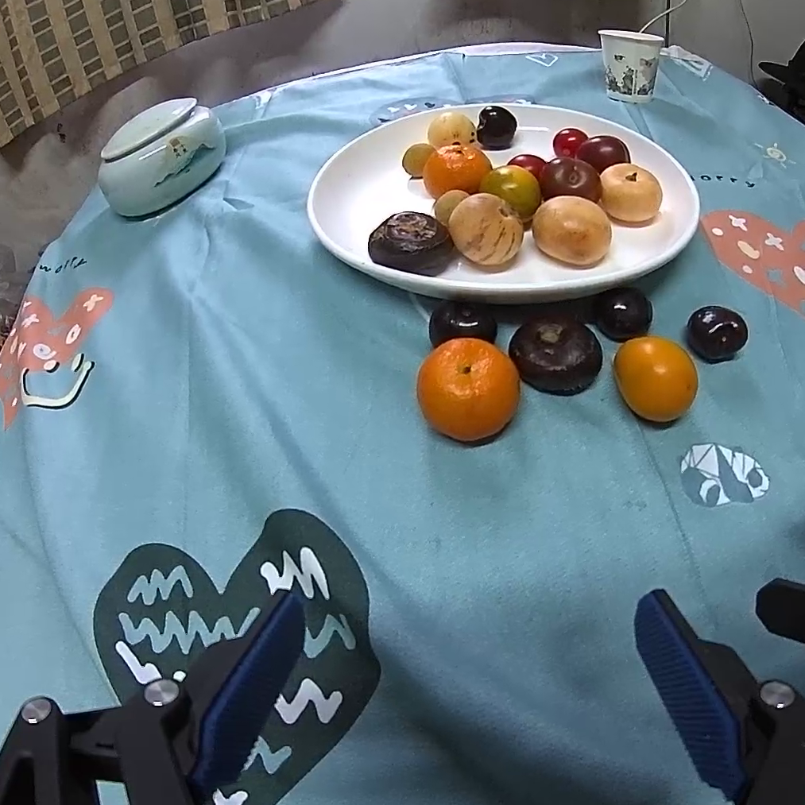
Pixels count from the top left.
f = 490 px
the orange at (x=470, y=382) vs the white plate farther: white plate
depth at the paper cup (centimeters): 37.1
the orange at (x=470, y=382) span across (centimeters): 4.4
